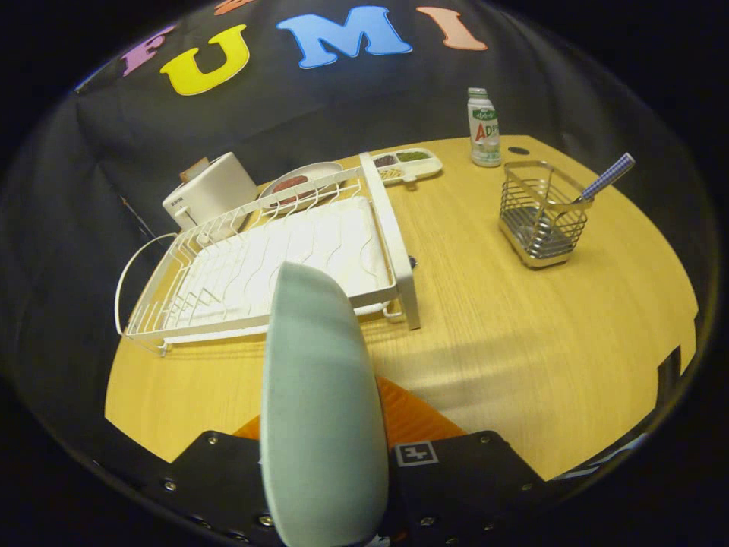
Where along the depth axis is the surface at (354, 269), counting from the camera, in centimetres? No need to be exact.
30 centimetres, roughly.
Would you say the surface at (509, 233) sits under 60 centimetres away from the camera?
Yes
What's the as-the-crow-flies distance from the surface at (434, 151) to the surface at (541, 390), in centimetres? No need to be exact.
They're about 58 centimetres apart.
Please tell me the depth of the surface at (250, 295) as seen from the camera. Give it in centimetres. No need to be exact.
Around 30 centimetres.
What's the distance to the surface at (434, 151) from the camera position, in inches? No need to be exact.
20 inches or so.
